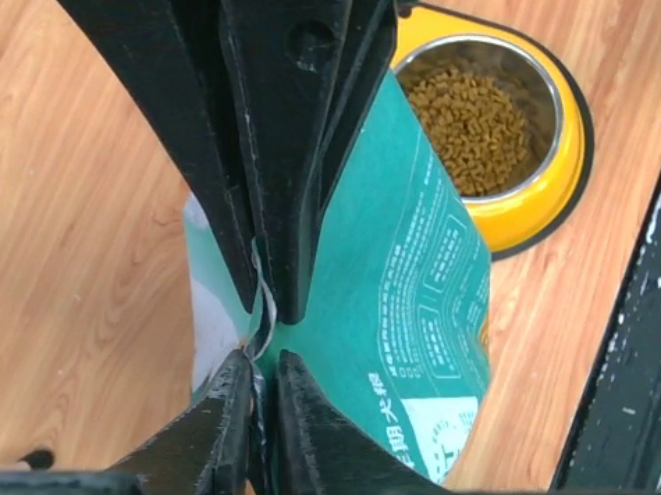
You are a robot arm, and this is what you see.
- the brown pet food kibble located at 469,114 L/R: right
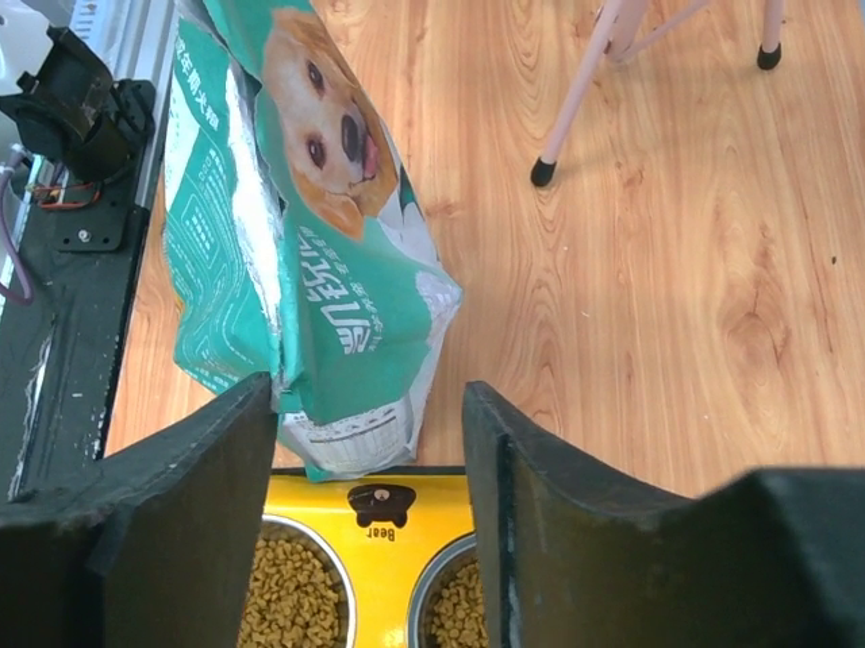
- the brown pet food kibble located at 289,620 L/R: left
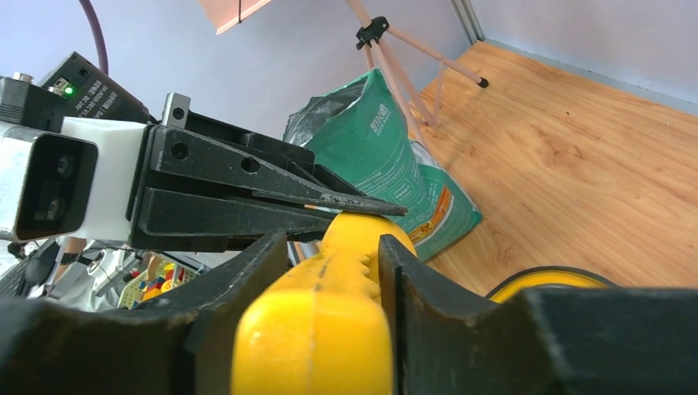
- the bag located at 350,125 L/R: right
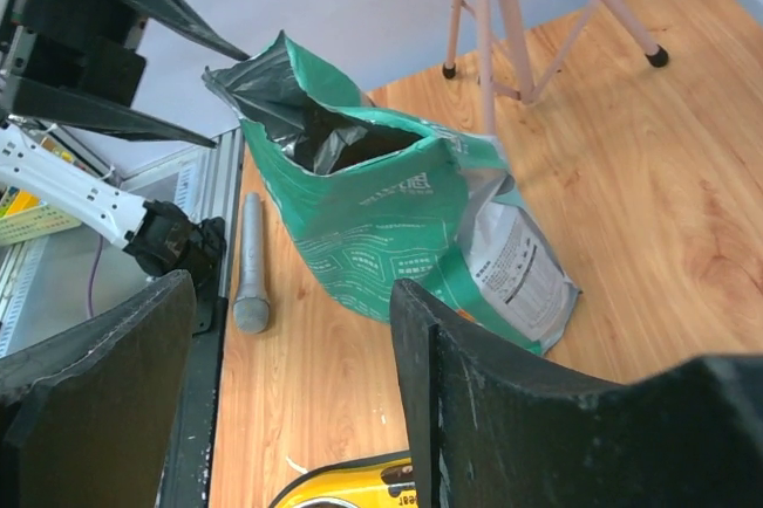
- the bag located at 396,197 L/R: right
